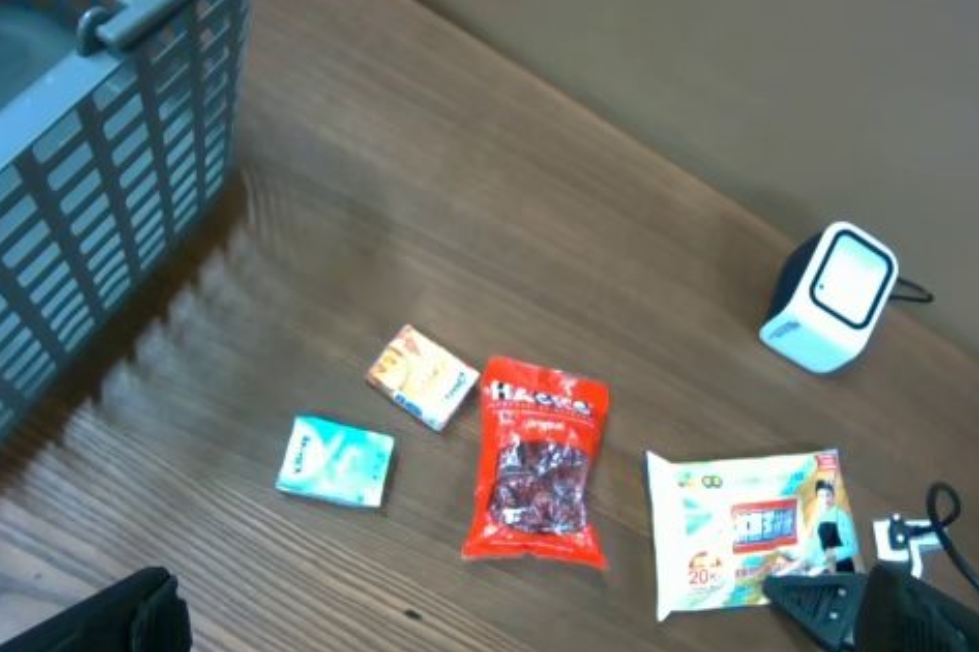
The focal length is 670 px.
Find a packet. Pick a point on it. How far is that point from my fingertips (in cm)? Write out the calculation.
Where the fingertips would meet: pixel (515, 603), depth ≈ 9.5 cm
Packet: pixel (543, 404), depth ≈ 55.1 cm
Forward = object depth - fingertip depth = 55.1 - 9.5 = 45.6 cm
Right of the fingertips ≈ 1.8 cm
Down from the fingertips ≈ -0.2 cm
Total distance = √(forward² + right² + down²) = √(45.6² + 1.8² + (-0.2)²) = 45.6 cm
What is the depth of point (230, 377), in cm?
50.7
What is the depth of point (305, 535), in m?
0.488
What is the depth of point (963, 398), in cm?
74.2
